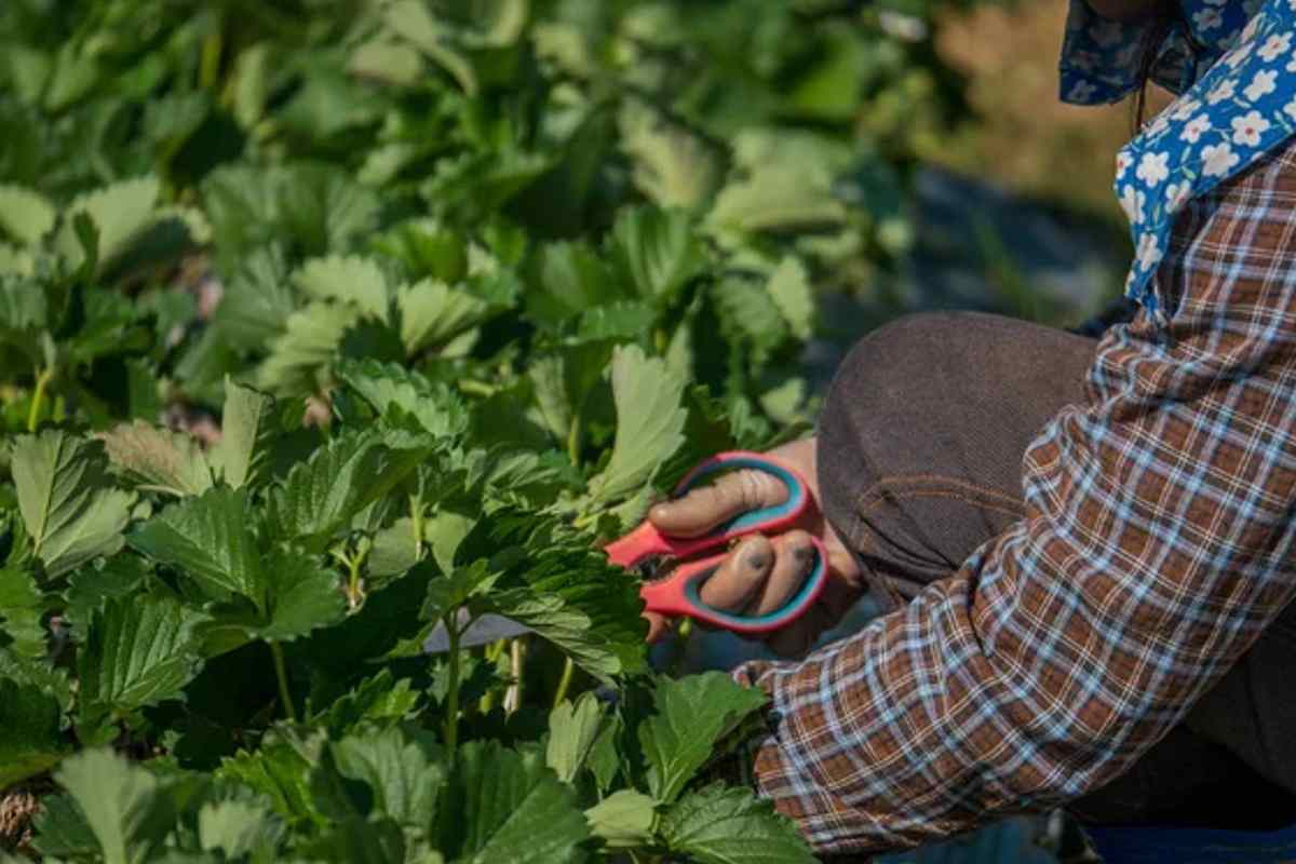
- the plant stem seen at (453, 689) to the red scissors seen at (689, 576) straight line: 0.25 m
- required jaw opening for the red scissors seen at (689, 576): 0.09 m
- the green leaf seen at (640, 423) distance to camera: 1.68 m
